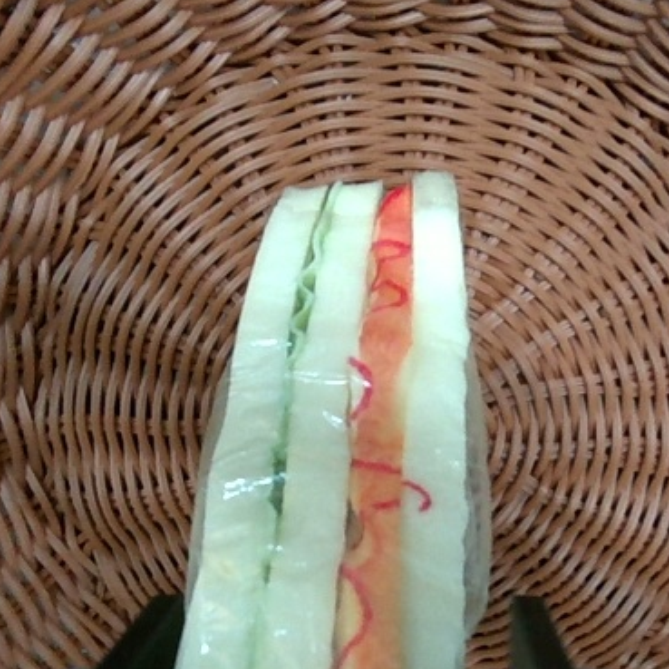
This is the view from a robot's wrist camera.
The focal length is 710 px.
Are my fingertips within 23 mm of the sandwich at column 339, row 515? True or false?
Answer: false
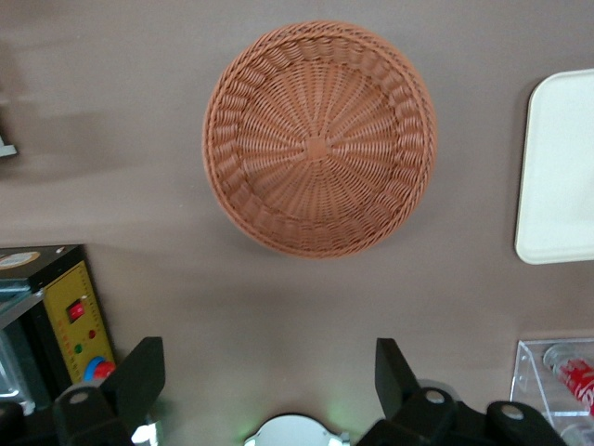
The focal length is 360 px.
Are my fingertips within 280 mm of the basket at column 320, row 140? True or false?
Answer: false
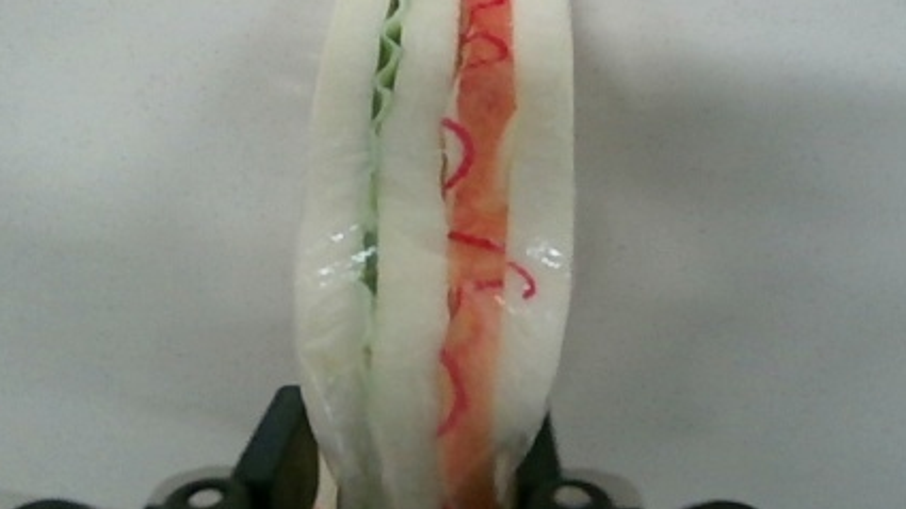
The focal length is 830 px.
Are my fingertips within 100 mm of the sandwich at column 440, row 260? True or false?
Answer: true
